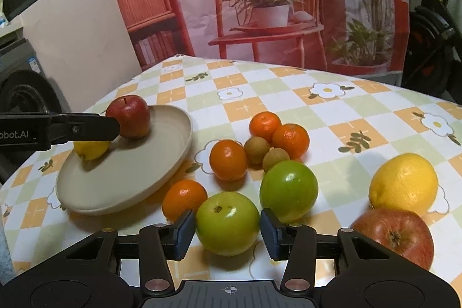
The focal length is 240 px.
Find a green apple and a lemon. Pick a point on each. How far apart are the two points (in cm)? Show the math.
Green apple: at (227, 218), depth ≈ 13.3 cm
Lemon: at (406, 183), depth ≈ 13.4 cm
Offset across the image ≈ 12.9 cm
Depth offset = 13.4 - 13.3 = 0.1 cm
Straight-line distance = sqrt(offset across the image^2 + depth offset^2) = sqrt(12.9^2 + 0.1^2) = 12.9 cm
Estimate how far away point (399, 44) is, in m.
0.835
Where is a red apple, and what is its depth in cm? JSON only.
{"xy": [131, 111], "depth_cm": 28.8}
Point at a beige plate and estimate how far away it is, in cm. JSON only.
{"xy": [110, 183], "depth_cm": 26.3}
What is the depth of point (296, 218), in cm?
17.3
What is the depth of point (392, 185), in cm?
14.0
